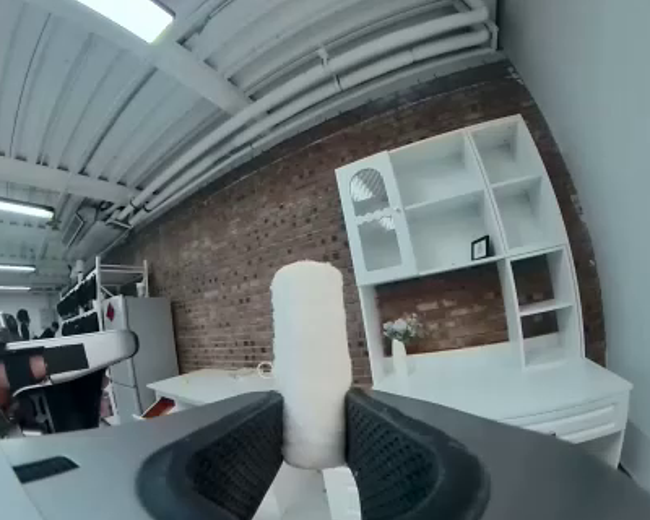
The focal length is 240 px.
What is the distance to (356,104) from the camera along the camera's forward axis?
5.376ft

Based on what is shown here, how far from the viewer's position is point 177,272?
233.3cm

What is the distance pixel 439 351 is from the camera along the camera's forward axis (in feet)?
3.983

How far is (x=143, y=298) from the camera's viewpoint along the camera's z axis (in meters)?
1.985

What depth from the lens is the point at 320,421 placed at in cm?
9.5

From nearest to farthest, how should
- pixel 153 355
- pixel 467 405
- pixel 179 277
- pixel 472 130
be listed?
pixel 467 405, pixel 472 130, pixel 153 355, pixel 179 277

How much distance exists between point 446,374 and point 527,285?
2.139 ft

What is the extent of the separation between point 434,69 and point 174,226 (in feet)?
9.162

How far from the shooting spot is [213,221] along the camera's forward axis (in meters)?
2.150

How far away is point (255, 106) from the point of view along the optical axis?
4.739 ft

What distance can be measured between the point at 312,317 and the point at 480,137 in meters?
1.410

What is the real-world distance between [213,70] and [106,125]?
112.2cm

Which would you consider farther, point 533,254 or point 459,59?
point 459,59

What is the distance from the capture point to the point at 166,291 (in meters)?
2.403

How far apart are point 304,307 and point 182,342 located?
105.81 inches

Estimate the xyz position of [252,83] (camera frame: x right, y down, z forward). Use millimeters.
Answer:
(-553, -1380, 1639)

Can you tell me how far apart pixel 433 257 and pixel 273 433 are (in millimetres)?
1342

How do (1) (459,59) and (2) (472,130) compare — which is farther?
(1) (459,59)

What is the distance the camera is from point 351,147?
1.632 metres

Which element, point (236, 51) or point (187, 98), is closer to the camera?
point (236, 51)

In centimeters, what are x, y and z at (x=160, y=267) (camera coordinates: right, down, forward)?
(-190.1, 7.5, 249.9)

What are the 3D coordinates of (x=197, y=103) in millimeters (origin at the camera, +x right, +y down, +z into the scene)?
(-1025, -1285, 1665)

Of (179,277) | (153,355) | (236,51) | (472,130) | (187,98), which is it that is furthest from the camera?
(179,277)
